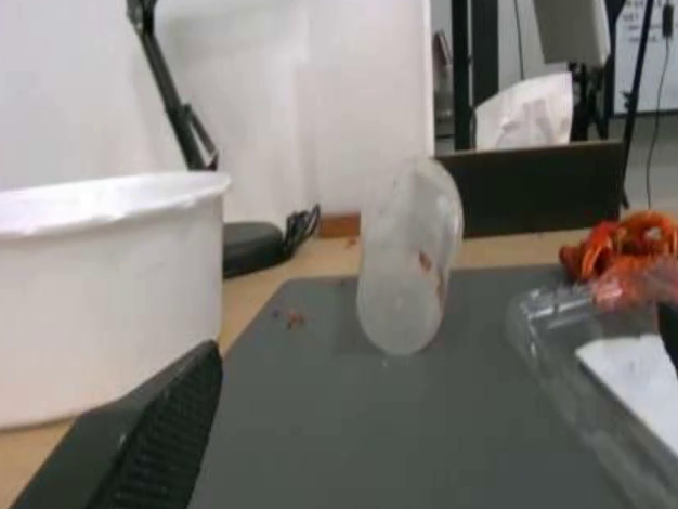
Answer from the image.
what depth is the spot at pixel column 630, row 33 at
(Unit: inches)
About 87.2in
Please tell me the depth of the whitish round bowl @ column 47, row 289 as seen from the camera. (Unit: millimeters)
About 336mm
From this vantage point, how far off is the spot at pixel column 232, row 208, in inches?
About 29.7in
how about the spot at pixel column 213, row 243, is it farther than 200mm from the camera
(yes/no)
Yes
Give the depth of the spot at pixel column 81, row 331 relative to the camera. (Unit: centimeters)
About 35.7cm
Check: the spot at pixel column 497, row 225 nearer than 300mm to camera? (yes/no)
No
